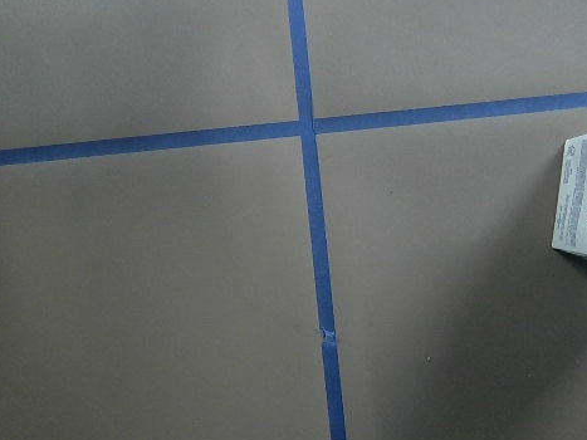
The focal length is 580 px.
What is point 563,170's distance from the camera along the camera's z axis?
357mm

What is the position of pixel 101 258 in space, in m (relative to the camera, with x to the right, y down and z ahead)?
(-0.121, 0.024, 0.381)

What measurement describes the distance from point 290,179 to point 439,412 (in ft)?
0.58

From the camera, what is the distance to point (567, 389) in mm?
365

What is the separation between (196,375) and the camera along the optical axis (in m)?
0.38

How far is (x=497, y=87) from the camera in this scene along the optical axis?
0.36 metres

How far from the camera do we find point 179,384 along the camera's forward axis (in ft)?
1.25

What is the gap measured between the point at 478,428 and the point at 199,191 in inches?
9.16

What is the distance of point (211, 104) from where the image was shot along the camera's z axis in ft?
1.22

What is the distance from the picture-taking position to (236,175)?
14.71 inches

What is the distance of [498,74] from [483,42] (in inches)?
0.90

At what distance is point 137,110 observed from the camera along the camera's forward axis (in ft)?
1.23

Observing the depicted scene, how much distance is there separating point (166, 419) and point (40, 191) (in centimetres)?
16.5

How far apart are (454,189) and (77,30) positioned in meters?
0.26

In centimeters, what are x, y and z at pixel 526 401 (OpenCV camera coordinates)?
(14.8, 11.6, 36.7)

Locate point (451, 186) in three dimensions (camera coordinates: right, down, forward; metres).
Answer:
(0.101, -0.021, 0.365)

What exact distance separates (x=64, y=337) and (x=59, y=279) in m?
0.04

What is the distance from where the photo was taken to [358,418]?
0.38 metres
